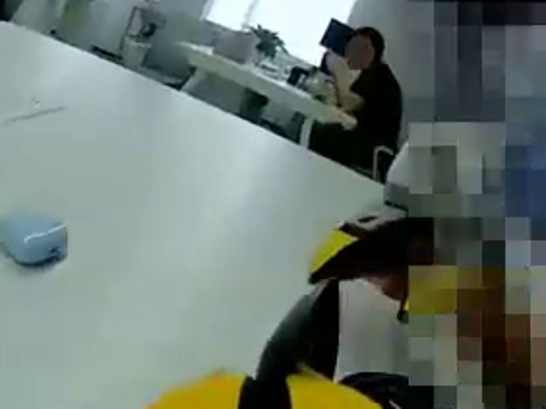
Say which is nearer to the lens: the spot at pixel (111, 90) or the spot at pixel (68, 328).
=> the spot at pixel (68, 328)
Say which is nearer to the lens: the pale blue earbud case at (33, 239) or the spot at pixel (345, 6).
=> the pale blue earbud case at (33, 239)
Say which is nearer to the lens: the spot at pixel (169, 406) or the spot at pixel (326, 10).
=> the spot at pixel (169, 406)
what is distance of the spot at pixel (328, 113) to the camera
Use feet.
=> 7.2 ft
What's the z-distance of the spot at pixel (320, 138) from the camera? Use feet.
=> 8.1 ft
